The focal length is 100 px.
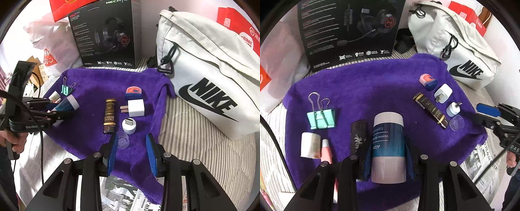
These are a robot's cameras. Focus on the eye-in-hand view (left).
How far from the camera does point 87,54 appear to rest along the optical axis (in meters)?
0.285

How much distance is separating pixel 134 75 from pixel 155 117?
0.116m

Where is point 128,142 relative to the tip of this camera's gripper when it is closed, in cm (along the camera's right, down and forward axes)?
(-0.7, 1.8, 3.9)

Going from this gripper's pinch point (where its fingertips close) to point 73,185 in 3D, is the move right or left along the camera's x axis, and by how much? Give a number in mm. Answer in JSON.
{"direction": "left", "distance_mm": 44}

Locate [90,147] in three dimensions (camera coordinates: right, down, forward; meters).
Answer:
(-0.077, 0.070, 0.165)

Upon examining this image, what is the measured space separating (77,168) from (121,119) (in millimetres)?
138

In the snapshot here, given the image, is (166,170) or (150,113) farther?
(150,113)

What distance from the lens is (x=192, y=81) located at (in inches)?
5.94

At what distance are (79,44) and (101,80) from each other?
0.169 m

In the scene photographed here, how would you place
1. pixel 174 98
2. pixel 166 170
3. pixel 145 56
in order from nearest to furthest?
pixel 166 170 < pixel 174 98 < pixel 145 56

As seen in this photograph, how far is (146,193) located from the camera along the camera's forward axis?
98 mm

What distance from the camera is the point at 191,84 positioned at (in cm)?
15.5

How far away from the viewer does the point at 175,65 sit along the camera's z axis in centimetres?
16.0

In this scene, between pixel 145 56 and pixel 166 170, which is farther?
pixel 145 56

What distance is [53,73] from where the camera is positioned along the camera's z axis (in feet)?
1.007

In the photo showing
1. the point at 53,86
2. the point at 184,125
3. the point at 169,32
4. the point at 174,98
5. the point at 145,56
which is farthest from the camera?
the point at 145,56

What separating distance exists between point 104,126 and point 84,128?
50mm

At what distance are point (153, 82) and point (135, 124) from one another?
0.347 ft

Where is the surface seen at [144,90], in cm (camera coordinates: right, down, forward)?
(2.9, -4.5, 22.1)

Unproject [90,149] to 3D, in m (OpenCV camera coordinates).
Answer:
(-0.078, 0.072, 0.163)

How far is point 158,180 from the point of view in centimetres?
12.7

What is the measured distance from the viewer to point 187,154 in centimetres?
14.9

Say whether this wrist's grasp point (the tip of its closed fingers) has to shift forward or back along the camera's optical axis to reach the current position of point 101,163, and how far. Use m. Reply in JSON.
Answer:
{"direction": "back", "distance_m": 0.060}

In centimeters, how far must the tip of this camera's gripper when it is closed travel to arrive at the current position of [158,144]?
4.4

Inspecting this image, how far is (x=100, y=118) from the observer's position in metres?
0.199

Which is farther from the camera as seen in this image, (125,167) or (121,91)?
(121,91)

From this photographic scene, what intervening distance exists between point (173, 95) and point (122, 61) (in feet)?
0.610
